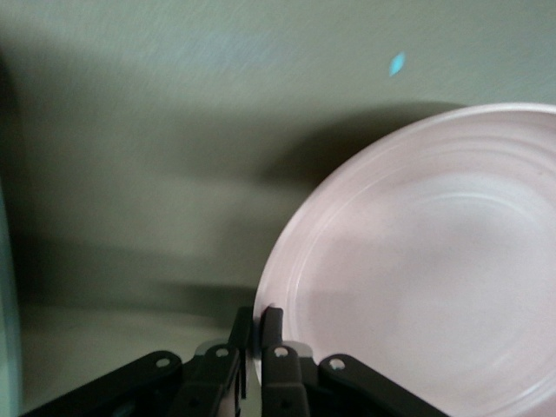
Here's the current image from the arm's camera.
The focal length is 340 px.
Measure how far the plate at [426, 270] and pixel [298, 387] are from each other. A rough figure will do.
around 118 millimetres
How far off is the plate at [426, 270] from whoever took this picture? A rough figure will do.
around 183 millimetres
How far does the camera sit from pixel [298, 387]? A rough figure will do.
around 93 millimetres
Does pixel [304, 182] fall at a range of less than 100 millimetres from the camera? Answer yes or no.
no
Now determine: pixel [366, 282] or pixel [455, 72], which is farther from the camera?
pixel [366, 282]
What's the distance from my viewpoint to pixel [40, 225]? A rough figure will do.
around 161 millimetres
